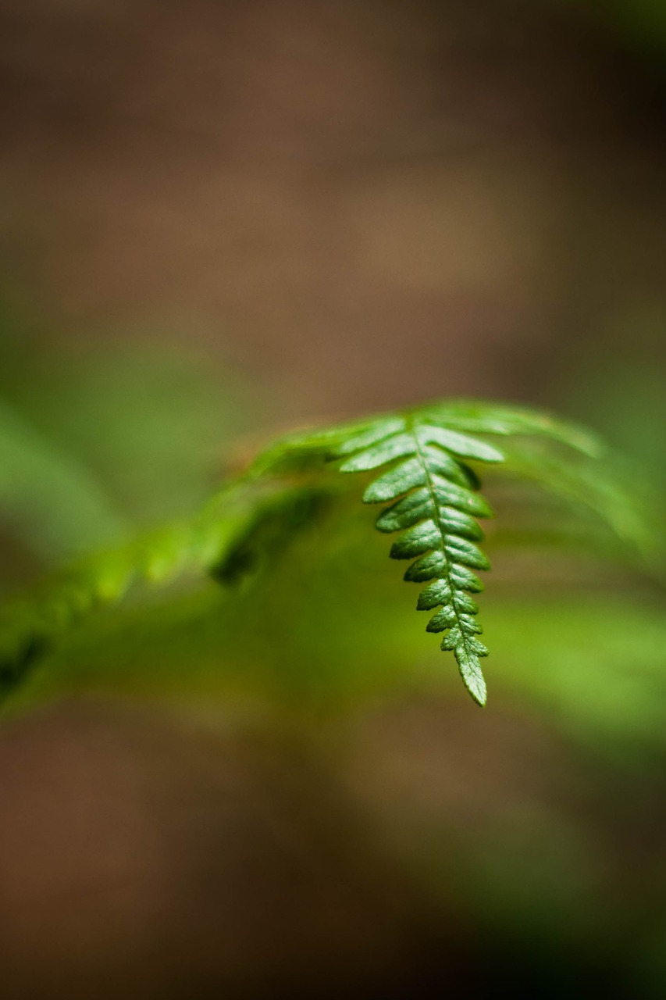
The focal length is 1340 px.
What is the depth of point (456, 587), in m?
0.180
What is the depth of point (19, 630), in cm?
23.0
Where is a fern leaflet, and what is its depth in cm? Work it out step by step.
Position in the image: (431, 521)
Edges: (401, 417), (485, 701)
Apparent size = √((485 - 401)² + (701 - 417)²) = 296 px
Actual size ≈ 4.2 cm
Depth = focal length × actual size / apparent size = 1340 × 4.2 / 296 = 19.0 cm
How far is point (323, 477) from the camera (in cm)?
25.0
